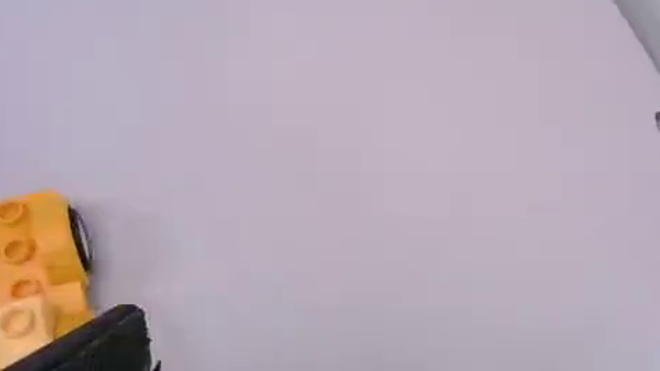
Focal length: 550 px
In a straight line, how far is the pale yellow plastic block located at (11, 331) from the fingertips? about 0.160m
